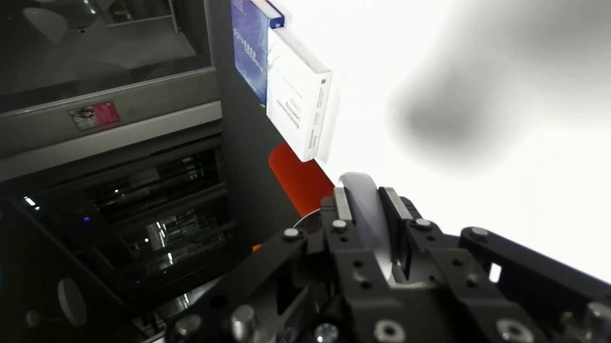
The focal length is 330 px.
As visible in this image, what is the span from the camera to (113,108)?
3527 millimetres

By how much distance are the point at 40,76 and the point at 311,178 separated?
144.87 inches

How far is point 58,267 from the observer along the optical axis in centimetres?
422.5

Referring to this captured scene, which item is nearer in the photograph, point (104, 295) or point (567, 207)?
point (567, 207)

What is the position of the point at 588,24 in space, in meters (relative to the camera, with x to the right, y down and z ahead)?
(0.231, -0.118, 0.263)

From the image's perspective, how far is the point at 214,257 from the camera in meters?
6.044

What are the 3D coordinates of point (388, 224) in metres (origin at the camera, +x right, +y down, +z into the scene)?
(0.039, 0.024, 0.147)

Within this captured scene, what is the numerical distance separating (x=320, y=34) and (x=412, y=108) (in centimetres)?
23.9

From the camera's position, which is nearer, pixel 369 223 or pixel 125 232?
pixel 369 223

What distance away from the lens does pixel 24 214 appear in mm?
3921

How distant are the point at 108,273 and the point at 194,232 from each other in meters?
1.440

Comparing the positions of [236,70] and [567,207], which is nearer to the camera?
[567,207]

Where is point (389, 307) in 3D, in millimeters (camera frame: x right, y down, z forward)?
(21, 33, 78)

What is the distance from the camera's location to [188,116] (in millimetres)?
4036

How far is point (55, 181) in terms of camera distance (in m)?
3.807

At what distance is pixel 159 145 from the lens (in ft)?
13.766

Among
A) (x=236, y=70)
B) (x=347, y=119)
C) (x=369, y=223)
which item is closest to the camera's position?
(x=369, y=223)

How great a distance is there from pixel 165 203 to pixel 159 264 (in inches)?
46.20

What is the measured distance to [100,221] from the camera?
4721 millimetres

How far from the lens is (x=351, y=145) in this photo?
0.620m

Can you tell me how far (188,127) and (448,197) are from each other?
4078 millimetres

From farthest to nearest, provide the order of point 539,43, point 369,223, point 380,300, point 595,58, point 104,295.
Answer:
point 104,295, point 539,43, point 595,58, point 369,223, point 380,300

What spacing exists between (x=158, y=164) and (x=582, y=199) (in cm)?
470.8
